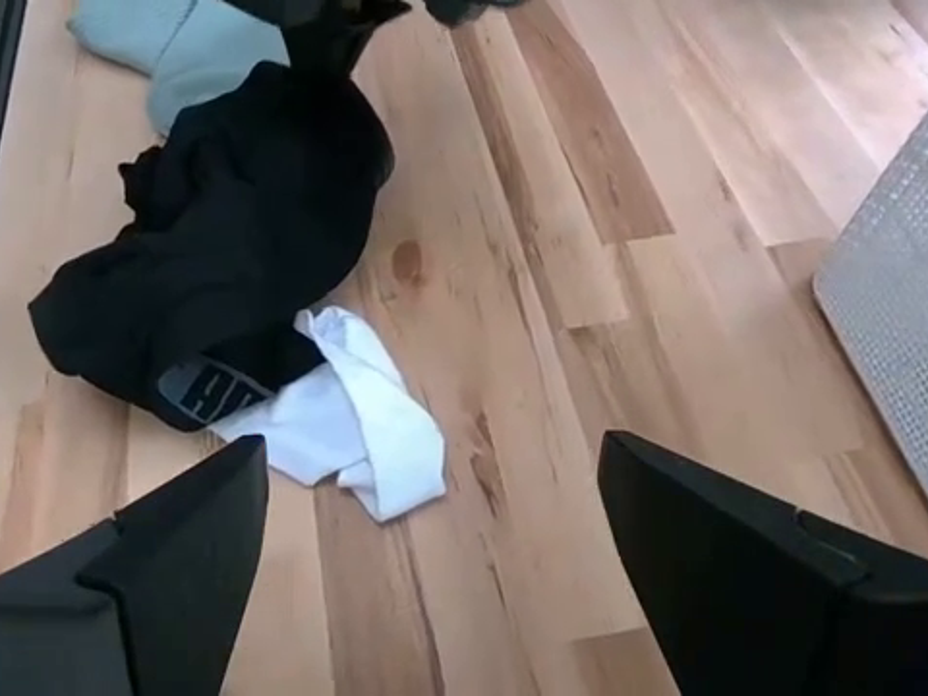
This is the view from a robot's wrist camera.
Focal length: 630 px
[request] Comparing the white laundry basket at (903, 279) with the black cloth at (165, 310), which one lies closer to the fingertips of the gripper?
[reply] black cloth
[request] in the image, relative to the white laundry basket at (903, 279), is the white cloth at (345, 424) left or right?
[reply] left
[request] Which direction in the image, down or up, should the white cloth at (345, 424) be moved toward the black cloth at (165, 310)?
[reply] up
